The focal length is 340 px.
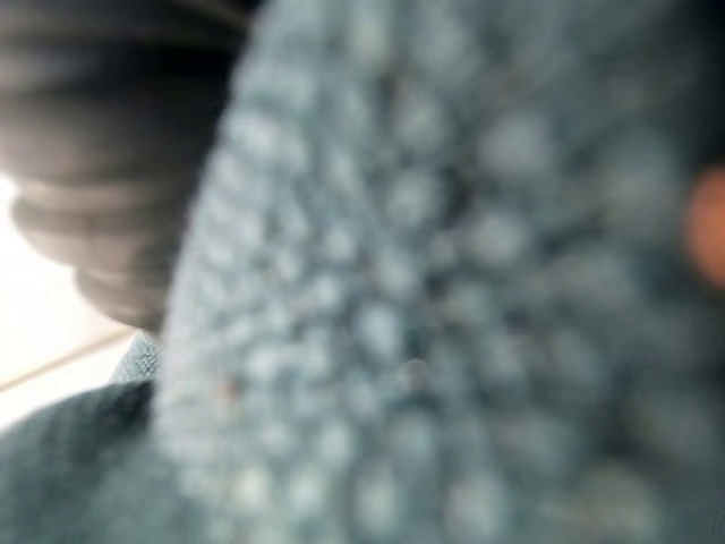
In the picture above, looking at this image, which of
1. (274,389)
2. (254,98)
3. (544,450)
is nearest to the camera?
(544,450)

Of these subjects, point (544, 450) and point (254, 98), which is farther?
point (254, 98)

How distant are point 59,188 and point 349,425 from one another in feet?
0.298

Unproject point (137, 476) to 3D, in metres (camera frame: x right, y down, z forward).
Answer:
(-0.049, 0.043, 0.077)

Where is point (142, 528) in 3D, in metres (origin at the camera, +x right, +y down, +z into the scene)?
(-0.057, 0.065, 0.091)

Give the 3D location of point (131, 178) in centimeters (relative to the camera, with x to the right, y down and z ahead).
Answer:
(-5.0, -2.4, 7.7)

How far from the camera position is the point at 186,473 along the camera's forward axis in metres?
0.071

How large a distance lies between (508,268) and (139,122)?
7.8 cm

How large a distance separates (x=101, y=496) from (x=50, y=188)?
0.241ft

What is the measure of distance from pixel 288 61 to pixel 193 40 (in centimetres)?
2.4

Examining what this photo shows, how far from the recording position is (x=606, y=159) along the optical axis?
2.8 cm

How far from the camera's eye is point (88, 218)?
3.57 inches

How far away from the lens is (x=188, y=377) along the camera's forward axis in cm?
7.5

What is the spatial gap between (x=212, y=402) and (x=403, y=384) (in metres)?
0.041

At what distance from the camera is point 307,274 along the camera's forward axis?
9.1 cm

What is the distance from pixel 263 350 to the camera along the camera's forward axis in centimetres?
9.2

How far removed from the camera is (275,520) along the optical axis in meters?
0.074

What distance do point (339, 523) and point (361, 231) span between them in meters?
0.059

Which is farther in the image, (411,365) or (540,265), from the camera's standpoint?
(411,365)

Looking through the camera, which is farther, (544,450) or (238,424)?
(238,424)

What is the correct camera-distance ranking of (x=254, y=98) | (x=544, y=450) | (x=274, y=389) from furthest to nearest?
(x=274, y=389), (x=254, y=98), (x=544, y=450)

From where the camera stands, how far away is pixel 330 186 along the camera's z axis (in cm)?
8.6

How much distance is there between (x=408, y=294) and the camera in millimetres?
76
